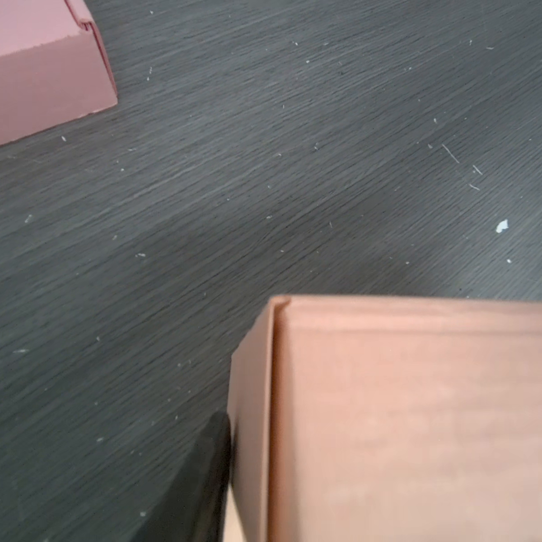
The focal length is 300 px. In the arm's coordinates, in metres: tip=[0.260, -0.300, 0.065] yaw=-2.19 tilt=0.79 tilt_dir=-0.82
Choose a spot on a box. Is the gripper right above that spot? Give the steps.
Box: at (424, 418)
Going straight down, the gripper lands at: (248, 408)
Error right in the image ≈ 0.016 m
Error up in the image ≈ 0.012 m (as if seen from straight overhead; perspective puts the point's pixel below the landing spot)
Image right, in the arm's axes = (cos(yaw), sin(yaw)) = (cos(-2.19), sin(-2.19)) = (-0.580, -0.814)
Image up, in the arm's axes = (-sin(yaw), cos(yaw)) = (0.814, -0.580)
Move = error right × image right + error up × image up = 0.016 × (-0.580, -0.814) + 0.012 × (0.814, -0.580) = (0.000, -0.020) m
Target = tip + move = (0.260, -0.300) + (0.000, -0.020) = (0.260, -0.320) m
Distance to move = √(0.000² + (-0.020)²) = 0.02000 m
Lined up (within 0.02 m)? 0.02000 ≥ 0.02, so no
